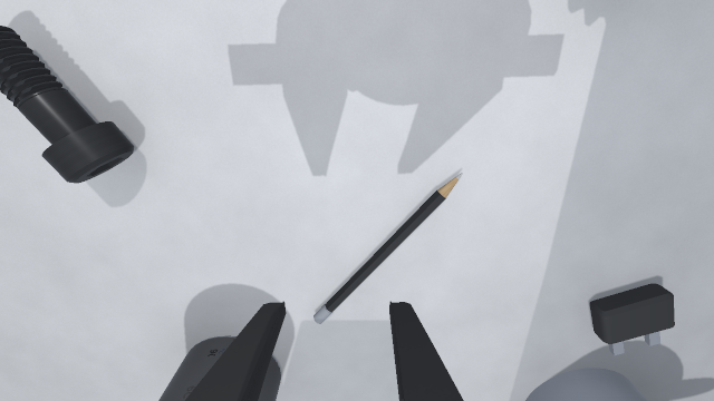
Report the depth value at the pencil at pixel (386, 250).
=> roughly 0.176m
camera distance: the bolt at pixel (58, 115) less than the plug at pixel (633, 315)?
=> yes
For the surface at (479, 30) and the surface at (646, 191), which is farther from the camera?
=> the surface at (646, 191)
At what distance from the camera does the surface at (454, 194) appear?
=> roughly 0.171m
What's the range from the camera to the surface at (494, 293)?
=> roughly 0.196m
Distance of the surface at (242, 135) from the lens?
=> roughly 0.160m
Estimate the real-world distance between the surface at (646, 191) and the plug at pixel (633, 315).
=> roughly 0.075m
